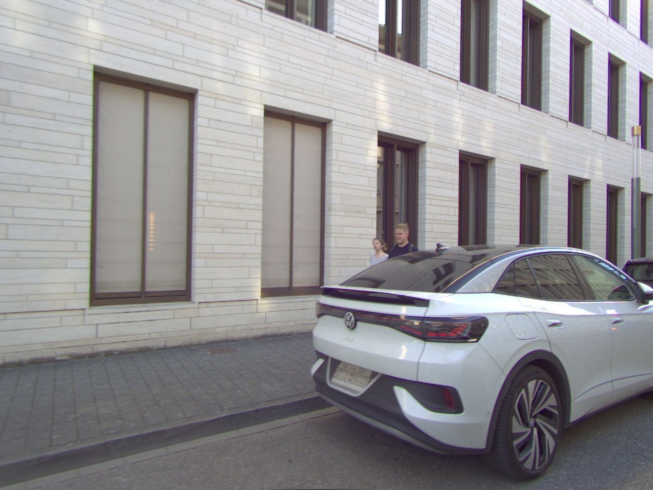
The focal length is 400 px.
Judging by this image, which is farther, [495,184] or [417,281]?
[495,184]

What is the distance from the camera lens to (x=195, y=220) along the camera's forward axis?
5856 millimetres

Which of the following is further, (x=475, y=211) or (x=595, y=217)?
(x=595, y=217)

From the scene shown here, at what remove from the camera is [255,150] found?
20.9 ft

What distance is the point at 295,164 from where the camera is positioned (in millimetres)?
7042

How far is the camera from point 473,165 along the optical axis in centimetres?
1020

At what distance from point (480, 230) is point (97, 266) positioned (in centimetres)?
833

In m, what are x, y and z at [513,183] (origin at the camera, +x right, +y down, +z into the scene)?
(4.77, -1.51, 10.36)

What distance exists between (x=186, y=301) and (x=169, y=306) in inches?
12.4

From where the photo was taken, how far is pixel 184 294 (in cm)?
595

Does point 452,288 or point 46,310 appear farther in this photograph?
point 46,310

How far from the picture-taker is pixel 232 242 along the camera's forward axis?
614 centimetres

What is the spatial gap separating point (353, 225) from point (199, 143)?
3.06 metres

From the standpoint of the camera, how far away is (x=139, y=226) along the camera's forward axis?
5.63 metres

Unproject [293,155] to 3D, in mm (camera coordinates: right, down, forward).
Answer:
(-587, -1511, 7060)

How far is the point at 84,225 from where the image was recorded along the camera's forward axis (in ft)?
16.7

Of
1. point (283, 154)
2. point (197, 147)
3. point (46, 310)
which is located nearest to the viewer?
point (46, 310)

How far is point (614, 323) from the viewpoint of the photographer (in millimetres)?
3571

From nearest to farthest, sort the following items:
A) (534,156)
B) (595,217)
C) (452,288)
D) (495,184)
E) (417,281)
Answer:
(452,288)
(417,281)
(495,184)
(534,156)
(595,217)

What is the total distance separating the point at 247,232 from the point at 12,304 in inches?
121

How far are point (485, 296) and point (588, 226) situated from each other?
12.0m

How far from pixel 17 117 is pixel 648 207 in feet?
62.0

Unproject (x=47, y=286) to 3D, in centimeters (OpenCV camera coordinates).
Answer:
(-340, 49, 482)
